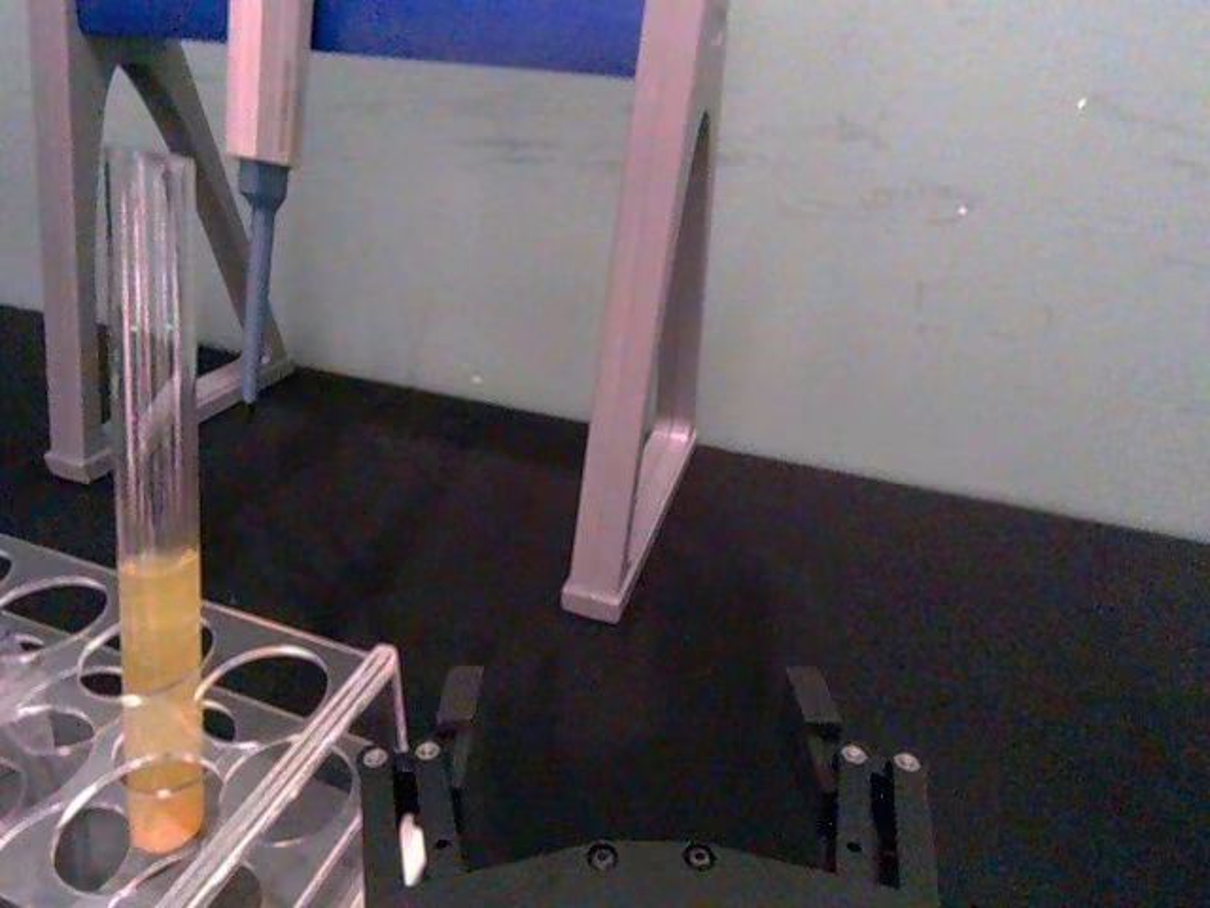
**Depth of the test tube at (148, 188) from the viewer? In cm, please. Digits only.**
15.7

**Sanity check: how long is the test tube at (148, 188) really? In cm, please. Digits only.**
15.4

